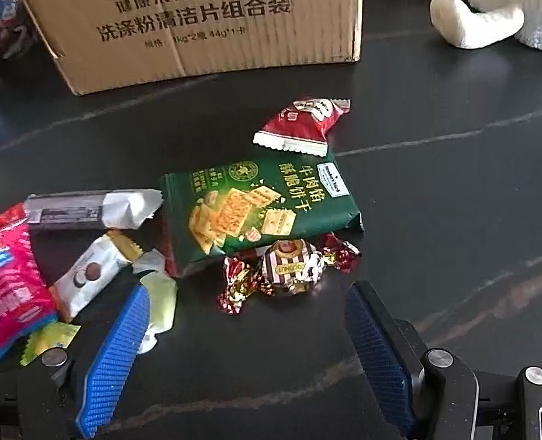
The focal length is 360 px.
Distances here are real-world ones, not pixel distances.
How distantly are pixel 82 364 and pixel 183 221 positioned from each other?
9.3 cm

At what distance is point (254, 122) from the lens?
21.7 cm

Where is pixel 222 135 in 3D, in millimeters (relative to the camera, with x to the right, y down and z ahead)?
(-29, -51, 214)

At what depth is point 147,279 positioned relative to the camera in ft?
0.509

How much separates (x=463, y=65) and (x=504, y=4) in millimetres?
91

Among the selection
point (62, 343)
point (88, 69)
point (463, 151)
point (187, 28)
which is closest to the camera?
point (62, 343)

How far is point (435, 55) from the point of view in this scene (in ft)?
0.786

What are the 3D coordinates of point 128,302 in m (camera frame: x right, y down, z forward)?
(-0.043, 0.026, 0.103)

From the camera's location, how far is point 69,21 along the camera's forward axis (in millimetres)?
195

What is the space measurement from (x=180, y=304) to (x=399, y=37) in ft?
0.851

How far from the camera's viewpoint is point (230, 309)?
14.8cm

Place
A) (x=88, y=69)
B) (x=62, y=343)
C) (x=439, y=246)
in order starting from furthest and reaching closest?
(x=88, y=69) → (x=439, y=246) → (x=62, y=343)

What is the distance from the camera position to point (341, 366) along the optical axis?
0.136m

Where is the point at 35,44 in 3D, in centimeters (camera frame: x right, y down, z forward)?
(-29.8, -21.9, 34.6)

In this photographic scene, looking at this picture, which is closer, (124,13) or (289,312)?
(289,312)

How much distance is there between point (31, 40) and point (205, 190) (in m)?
0.381

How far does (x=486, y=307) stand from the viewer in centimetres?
13.9

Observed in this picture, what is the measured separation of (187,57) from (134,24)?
46 mm

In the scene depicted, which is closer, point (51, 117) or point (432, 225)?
point (432, 225)

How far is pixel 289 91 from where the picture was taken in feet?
0.753

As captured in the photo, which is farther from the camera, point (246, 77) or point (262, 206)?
point (246, 77)

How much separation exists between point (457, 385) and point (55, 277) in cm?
18.8

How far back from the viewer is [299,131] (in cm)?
17.1
